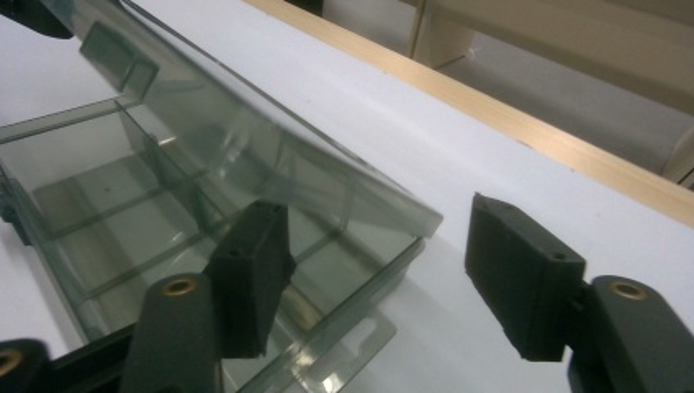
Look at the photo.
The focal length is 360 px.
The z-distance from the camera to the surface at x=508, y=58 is two hundred fourteen centimetres.
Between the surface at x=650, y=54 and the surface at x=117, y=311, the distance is one hundred sixty centimetres.
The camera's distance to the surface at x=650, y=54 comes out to one hundred eighteen centimetres.
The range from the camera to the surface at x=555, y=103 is one hundred eighty-one centimetres.
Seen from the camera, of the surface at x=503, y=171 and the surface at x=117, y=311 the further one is the surface at x=503, y=171.
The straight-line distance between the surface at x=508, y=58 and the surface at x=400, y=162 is two hundred twenty-four centimetres.
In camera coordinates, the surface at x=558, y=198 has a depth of twenty-six centimetres.
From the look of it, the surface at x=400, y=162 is twenty-seven centimetres from the camera.
